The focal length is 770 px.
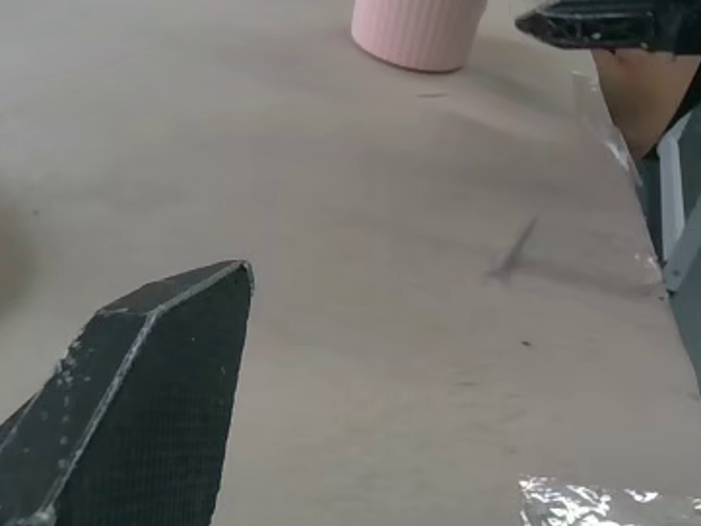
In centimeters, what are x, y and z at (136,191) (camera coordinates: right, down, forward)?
(-7.8, -2.7, 29.6)

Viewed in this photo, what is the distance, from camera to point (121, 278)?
0.257 m

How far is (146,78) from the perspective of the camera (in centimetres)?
36.7

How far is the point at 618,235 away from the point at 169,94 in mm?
212

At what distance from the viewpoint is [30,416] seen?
6.7cm

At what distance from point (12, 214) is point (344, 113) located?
161 mm

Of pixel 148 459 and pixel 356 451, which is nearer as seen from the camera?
pixel 148 459

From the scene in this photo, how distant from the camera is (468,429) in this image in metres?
0.229

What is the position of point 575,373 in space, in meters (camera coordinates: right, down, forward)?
(0.077, 0.038, 0.257)

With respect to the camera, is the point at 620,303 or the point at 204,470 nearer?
the point at 204,470

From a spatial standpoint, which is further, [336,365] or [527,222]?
[527,222]

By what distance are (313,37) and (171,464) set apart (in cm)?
39.4

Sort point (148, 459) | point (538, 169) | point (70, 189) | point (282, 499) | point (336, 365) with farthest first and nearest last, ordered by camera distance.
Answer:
point (538, 169)
point (70, 189)
point (336, 365)
point (282, 499)
point (148, 459)

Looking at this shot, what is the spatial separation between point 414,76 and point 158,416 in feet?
1.225

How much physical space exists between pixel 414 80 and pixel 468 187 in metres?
0.106

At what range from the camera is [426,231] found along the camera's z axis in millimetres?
307

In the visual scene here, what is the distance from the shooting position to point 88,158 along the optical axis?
308mm

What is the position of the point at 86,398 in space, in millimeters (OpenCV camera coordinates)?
(-22, 11, 68)

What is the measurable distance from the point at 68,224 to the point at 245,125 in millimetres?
100

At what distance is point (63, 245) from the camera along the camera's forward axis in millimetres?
265

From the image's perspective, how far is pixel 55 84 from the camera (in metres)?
0.351

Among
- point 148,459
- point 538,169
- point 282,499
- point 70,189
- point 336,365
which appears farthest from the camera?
point 538,169

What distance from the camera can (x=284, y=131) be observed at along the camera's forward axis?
1.145 ft
